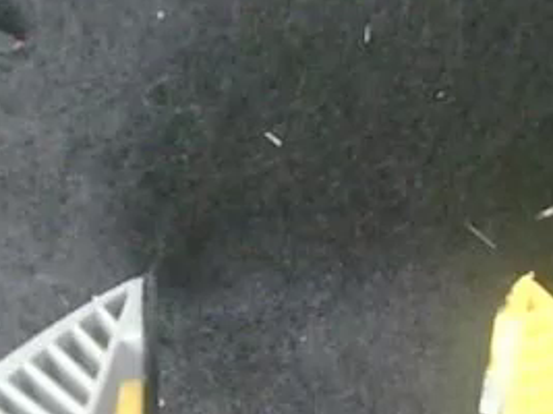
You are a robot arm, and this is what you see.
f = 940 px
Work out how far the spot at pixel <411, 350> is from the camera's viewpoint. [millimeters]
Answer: 135 millimeters
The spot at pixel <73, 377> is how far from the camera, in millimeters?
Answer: 103 millimeters
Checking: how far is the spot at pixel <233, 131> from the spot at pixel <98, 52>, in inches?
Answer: 0.8 inches
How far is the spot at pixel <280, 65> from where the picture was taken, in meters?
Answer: 0.119 meters
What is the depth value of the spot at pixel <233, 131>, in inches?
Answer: 4.8 inches
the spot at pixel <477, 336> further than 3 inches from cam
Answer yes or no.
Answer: Yes
